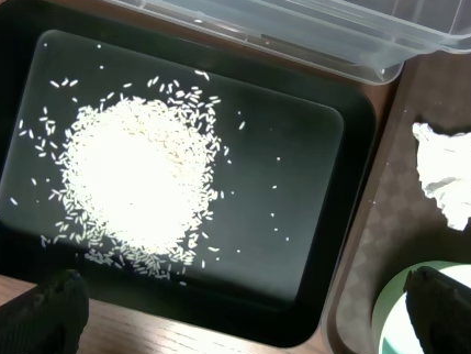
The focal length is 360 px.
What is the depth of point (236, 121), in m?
0.276
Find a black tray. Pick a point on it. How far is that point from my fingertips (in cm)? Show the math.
Where the fingertips would meet: pixel (240, 288), depth ≈ 9.5 cm
Black tray: pixel (307, 162), depth ≈ 27.8 cm
Ahead = object depth − fingertip depth = 27.8 − 9.5 = 18.3 cm
Right of the fingertips ≈ 5.0 cm
Down from the fingertips ≈ -3.4 cm
Total distance = √(ahead² + right² + down²) = √(18.3² + 5.0² + (-3.4)²) = 19.3 cm
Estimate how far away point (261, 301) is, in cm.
28.1
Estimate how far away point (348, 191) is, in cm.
26.3
